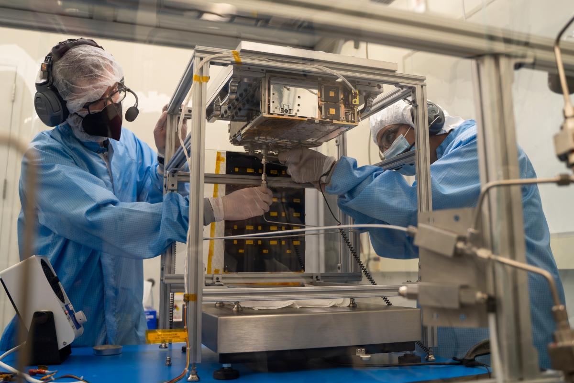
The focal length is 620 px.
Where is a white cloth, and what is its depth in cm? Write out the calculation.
Pixel: (295, 304)
Edges: (241, 305), (350, 300)
Span in the image = √((350 - 241)² + (305 - 300)²) = 109 px
Physical span ≈ 26.9 cm
Distance from the camera = focal length × physical span / span in the image = 620 × 26.9 / 109 = 153.0 cm
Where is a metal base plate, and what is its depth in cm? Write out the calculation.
Pixel: (306, 327)
Edges: (201, 331), (420, 324)
Span in the image = √((420 - 201)² + (331 - 324)²) = 219 px
Physical span ≈ 49.2 cm
Distance from the camera = focal length × physical span / span in the image = 620 × 49.2 / 219 = 139.3 cm
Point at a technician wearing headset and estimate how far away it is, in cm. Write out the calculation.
Pixel: (447, 192)
Edges: (290, 151), (561, 298)
Span in the image = √((561 - 290)² + (298 - 151)²) = 308 px
Physical span ≈ 83.5 cm
Distance from the camera = focal length × physical span / span in the image = 620 × 83.5 / 308 = 168.1 cm
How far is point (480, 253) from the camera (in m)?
0.97
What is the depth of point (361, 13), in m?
1.21
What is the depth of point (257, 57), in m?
1.48
